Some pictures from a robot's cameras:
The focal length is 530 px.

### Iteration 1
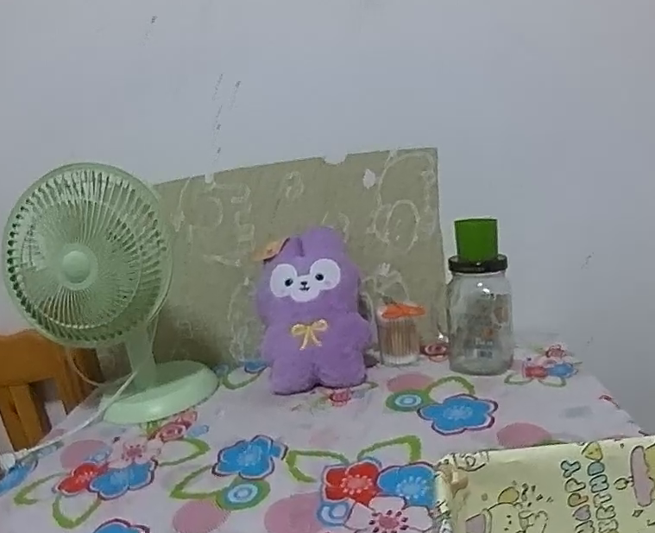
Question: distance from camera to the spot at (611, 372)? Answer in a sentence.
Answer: That's 0.751m.


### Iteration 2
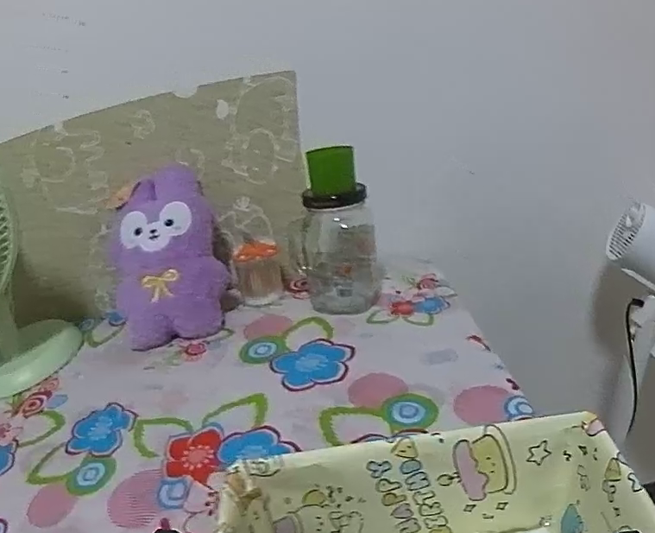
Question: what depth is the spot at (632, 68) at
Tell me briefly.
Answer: Maybe 0.669m.

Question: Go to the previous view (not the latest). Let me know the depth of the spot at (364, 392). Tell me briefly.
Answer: Roughly 0.617m from the viewpoint.


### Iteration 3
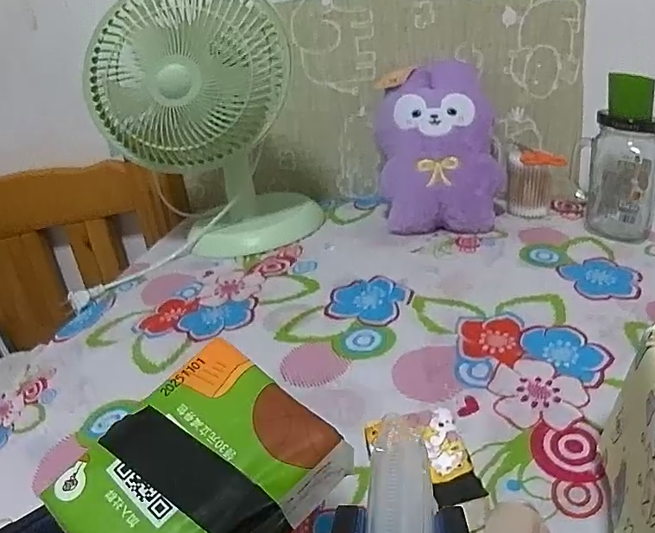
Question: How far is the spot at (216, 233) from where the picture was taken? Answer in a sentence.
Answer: It's 0.625m away.

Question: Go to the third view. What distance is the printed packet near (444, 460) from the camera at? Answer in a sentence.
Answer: It's 0.255m away.

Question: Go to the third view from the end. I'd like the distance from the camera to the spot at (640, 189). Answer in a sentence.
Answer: It's roughly 0.703m from the lens.

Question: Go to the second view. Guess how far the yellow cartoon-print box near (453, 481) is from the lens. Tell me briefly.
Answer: Maybe 0.254m.

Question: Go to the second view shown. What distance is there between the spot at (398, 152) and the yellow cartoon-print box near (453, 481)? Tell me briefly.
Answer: roughly 0.524m

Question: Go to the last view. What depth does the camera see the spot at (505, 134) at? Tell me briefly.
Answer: 0.659m.

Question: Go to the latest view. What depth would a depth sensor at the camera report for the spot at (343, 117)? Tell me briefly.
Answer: Close to 0.701m.

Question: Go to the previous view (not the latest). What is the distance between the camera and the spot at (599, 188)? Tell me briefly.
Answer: Roughly 0.737m.

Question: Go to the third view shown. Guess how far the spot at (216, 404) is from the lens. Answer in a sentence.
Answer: The spot at (216, 404) sits about 0.139m away.

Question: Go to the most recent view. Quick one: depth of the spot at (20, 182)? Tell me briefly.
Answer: 0.806m or so.

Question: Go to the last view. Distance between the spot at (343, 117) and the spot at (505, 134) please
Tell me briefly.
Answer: Roughly 0.212m in a straight line.

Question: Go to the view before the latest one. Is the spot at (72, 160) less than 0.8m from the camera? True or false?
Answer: True

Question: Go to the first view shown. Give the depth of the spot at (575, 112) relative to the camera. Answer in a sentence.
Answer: I'd estimate 0.695m.

